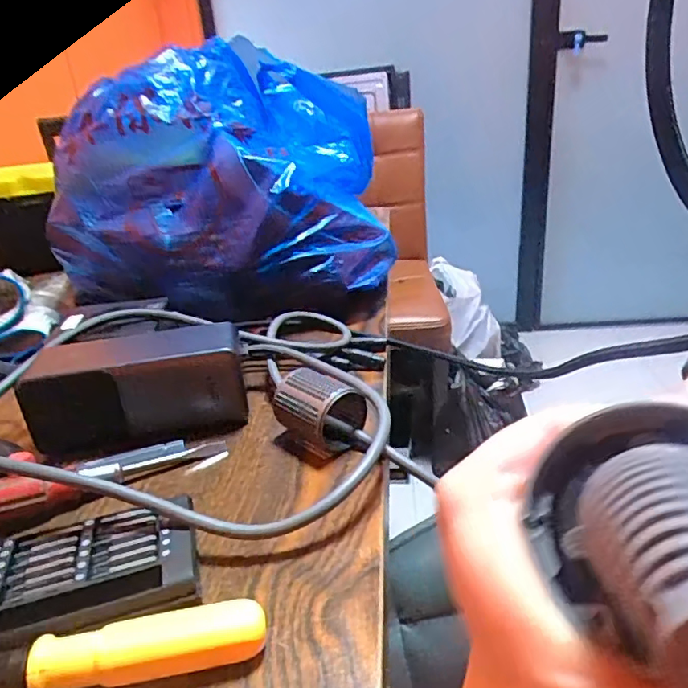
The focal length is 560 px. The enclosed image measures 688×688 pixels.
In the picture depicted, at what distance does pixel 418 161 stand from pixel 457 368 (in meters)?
0.569

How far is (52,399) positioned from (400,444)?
1149mm

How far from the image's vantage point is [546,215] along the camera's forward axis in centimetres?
204.5

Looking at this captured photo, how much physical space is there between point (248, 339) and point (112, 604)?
0.667 ft

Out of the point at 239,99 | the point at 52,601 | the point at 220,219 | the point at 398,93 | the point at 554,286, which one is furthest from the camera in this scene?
the point at 554,286

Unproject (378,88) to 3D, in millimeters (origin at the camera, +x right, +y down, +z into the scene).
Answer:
(100, -733, 1595)

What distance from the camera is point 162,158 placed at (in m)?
0.467

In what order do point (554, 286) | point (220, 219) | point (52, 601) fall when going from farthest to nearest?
point (554, 286), point (220, 219), point (52, 601)

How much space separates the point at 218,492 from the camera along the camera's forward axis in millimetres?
300

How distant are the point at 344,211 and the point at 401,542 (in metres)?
0.293

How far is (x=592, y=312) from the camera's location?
227.6cm

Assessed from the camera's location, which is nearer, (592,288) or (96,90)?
(96,90)

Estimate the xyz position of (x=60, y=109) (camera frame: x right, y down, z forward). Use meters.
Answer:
(-0.792, -0.655, 1.558)

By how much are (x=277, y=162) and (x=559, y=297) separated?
6.226 feet

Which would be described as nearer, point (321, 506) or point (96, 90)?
point (321, 506)

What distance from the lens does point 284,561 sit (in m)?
0.250

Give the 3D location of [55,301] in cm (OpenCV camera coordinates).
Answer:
(-28.3, -4.2, 54.8)

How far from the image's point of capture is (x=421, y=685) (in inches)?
16.62

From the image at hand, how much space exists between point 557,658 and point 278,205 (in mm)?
409

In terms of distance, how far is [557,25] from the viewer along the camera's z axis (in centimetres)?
164.7

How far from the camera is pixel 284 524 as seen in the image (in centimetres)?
25.1

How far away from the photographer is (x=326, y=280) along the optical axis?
479mm
